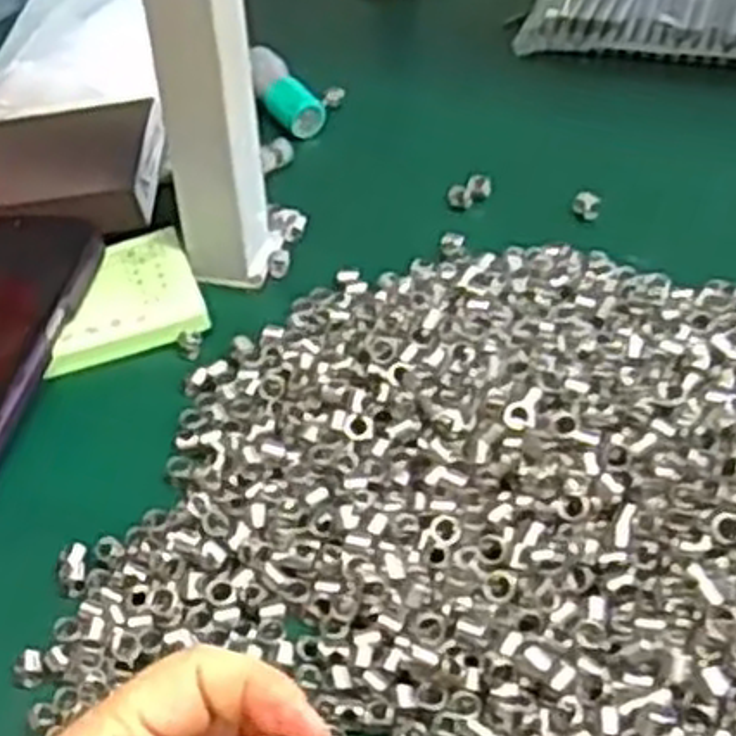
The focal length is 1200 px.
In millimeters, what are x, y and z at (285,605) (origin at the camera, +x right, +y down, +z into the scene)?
(-28, 81, 401)

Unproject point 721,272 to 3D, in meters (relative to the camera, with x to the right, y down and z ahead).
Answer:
(0.151, -0.040, 0.538)

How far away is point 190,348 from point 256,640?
0.532ft

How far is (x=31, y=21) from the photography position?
26.51 inches

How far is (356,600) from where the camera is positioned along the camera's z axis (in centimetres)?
39.7

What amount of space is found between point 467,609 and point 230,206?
0.223 metres

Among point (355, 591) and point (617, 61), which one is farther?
point (617, 61)

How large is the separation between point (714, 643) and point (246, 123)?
0.928 ft

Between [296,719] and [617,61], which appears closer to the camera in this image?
[296,719]

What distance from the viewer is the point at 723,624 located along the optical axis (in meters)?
0.373

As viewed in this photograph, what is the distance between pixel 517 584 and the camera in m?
0.396

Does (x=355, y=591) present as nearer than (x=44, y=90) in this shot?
Yes

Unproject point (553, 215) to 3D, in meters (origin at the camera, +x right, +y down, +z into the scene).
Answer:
(0.087, -0.071, 0.586)

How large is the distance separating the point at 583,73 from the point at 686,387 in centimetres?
30.4

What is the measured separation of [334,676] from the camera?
37.8 centimetres

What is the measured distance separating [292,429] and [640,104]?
322 millimetres

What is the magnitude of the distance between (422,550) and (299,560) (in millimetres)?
43

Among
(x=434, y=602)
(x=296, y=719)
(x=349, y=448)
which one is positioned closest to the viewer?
(x=296, y=719)

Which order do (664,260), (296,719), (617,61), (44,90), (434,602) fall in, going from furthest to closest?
(617,61) → (44,90) → (664,260) → (434,602) → (296,719)

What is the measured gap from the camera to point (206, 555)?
411 millimetres

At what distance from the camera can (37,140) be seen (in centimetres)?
59.0

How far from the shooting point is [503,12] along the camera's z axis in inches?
29.70

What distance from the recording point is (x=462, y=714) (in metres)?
0.368
